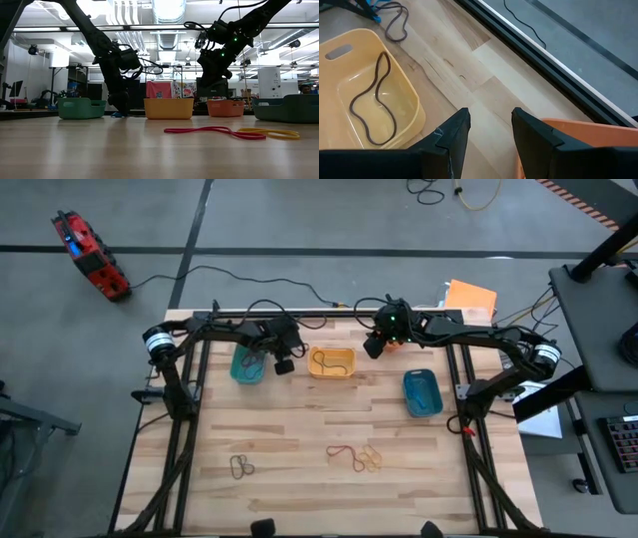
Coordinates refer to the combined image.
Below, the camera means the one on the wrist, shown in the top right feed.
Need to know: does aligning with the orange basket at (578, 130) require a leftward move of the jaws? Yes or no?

no

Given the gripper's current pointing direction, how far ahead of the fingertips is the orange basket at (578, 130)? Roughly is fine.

Looks like 4 centimetres.

